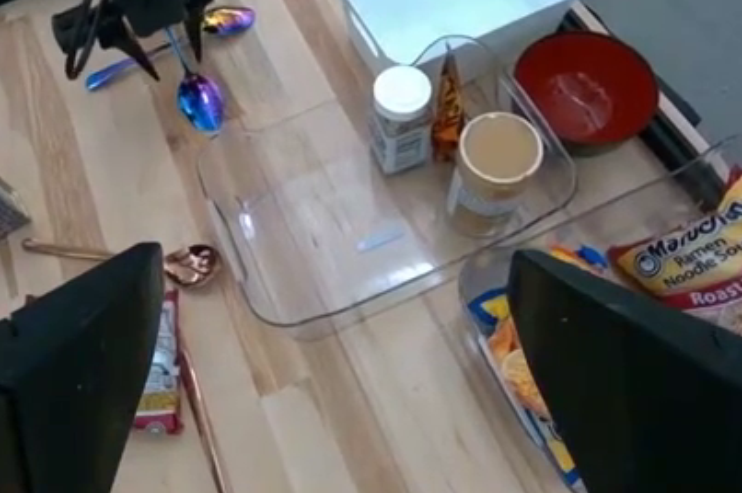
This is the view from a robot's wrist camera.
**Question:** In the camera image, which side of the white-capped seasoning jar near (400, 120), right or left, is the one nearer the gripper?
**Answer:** Left.

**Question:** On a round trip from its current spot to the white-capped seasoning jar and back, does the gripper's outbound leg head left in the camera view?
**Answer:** No.

